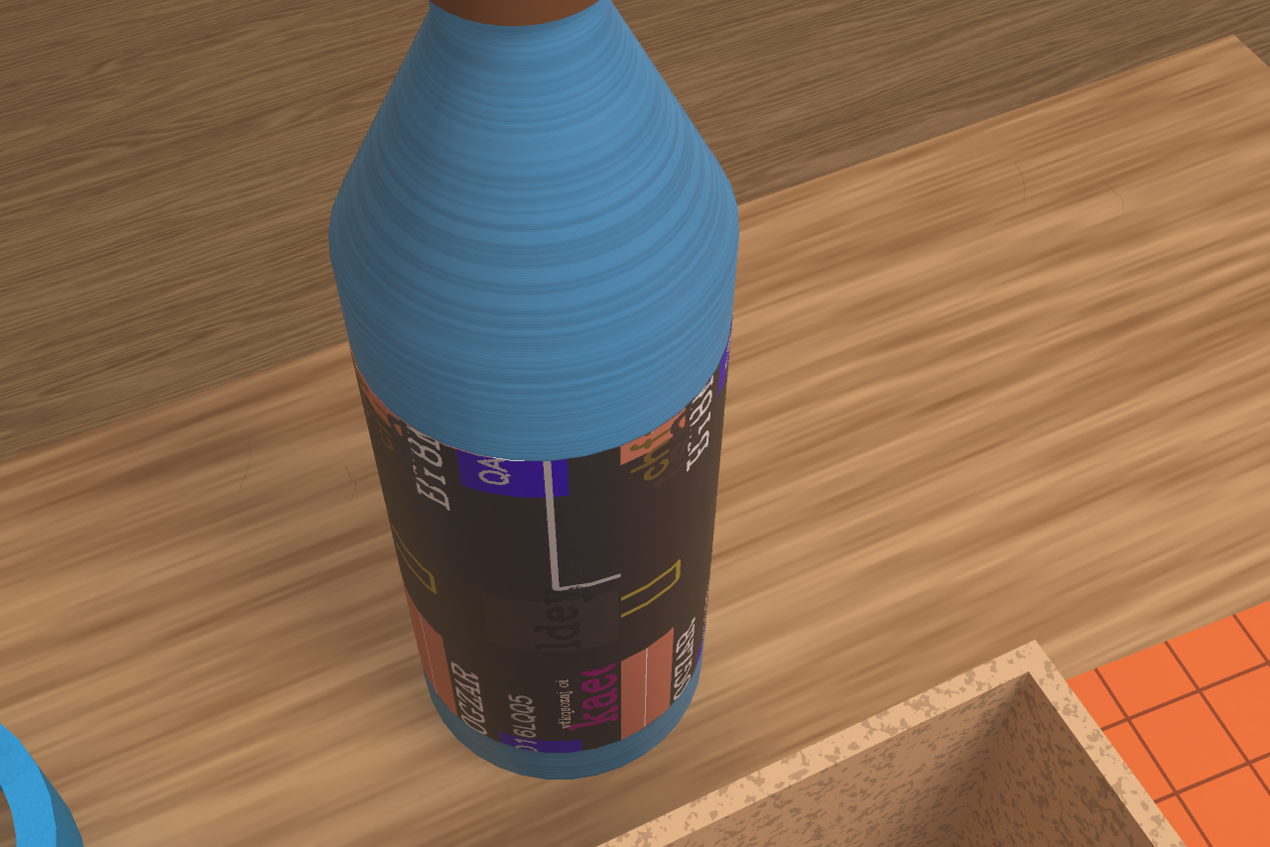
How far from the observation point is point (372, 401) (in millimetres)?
263

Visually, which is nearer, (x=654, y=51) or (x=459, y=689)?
(x=459, y=689)

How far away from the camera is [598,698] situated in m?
0.324

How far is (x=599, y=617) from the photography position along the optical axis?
0.297 m

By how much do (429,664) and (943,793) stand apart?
0.125 meters

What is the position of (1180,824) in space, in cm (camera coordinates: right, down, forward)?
(12.4, 9.2, 34.9)

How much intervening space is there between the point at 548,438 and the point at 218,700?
6.32 inches

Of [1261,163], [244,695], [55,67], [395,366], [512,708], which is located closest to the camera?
[395,366]

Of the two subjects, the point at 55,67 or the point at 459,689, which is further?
the point at 55,67

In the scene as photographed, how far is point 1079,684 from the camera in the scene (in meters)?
0.370

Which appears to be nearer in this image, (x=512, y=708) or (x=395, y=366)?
(x=395, y=366)

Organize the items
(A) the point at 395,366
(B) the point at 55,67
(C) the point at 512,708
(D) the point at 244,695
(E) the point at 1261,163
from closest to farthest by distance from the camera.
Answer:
1. (A) the point at 395,366
2. (C) the point at 512,708
3. (D) the point at 244,695
4. (E) the point at 1261,163
5. (B) the point at 55,67

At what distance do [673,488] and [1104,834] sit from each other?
0.093 meters

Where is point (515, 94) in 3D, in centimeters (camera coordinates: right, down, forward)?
(-1.7, -4.6, 21.4)

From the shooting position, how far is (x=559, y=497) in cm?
26.1

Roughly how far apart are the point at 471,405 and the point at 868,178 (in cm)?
26.3

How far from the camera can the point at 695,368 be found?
0.253 m

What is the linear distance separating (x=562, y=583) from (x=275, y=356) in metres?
1.302

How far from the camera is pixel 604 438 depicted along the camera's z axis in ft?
0.822

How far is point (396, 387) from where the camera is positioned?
249mm

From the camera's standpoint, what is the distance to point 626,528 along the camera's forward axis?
0.275 m

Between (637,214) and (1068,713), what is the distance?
10.0 cm

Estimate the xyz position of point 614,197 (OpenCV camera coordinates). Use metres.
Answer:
(-0.003, -0.033, 0.226)
